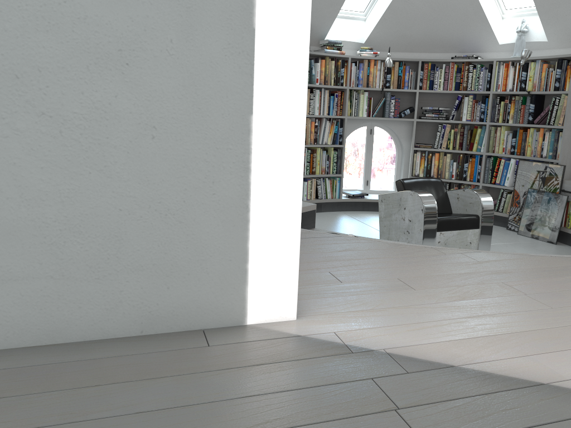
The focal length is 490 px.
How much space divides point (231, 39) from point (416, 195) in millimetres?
3370

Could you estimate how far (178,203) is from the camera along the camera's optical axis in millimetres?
1374

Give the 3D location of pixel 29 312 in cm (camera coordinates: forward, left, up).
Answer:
(130, 68, -30)

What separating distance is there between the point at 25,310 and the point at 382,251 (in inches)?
61.9

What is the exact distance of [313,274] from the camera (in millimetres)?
1994

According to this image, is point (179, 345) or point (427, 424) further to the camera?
point (179, 345)

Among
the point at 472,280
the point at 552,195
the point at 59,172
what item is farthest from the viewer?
the point at 552,195

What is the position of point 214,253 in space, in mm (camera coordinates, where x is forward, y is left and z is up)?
(1434, 205, -157)

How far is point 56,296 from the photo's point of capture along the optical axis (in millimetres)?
1319

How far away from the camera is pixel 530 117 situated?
230 inches

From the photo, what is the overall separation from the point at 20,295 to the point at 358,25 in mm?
6066

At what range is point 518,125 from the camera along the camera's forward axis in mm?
5922

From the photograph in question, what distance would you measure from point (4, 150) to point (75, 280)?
14.8 inches

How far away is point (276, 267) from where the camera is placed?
1.50 meters

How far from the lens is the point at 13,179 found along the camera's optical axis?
123 centimetres

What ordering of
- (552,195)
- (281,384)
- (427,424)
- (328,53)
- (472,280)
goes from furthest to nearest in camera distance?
1. (328,53)
2. (552,195)
3. (472,280)
4. (281,384)
5. (427,424)

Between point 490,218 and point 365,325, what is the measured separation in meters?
3.54

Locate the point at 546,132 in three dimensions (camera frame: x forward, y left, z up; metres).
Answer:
(5.70, -3.01, 0.76)

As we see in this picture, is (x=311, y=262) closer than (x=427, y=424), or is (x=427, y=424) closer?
(x=427, y=424)

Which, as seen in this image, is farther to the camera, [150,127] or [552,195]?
[552,195]

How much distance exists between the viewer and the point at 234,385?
1.18 m

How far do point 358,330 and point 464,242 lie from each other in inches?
134

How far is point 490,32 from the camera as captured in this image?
6.07 meters
